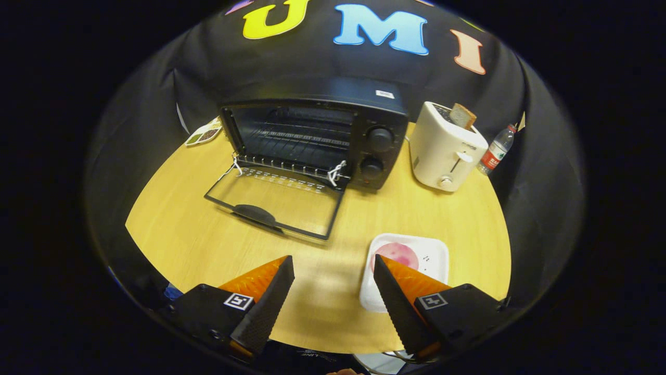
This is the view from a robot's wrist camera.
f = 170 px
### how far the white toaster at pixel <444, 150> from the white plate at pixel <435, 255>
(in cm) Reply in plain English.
Measured point to point, the white toaster at pixel <444, 150> and the white plate at pixel <435, 255> are 22.6 centimeters apart.

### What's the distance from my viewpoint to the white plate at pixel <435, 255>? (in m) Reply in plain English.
The depth of the white plate at pixel <435, 255> is 0.243 meters.

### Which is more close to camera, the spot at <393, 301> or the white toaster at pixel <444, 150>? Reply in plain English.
Between the spot at <393, 301> and the white toaster at pixel <444, 150>, the one closer to the camera is the spot at <393, 301>.

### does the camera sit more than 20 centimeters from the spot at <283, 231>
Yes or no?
Yes.

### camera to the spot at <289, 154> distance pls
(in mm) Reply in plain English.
Measured from the camera, the spot at <289, 154> is 333 millimeters away.

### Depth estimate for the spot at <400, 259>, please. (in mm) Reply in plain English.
The distance between the lens and the spot at <400, 259> is 238 millimeters.

